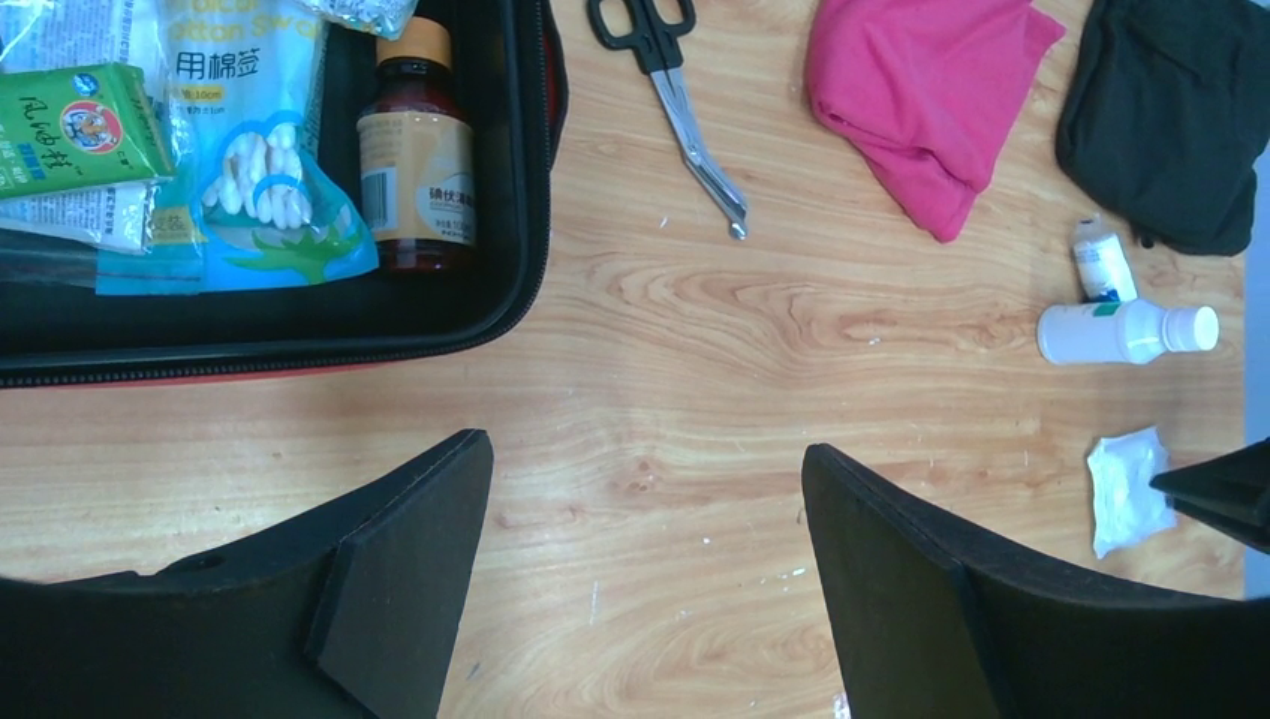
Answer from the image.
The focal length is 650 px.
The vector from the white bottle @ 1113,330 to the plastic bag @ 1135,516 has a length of 21 centimeters.
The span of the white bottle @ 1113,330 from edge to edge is 4 centimeters.
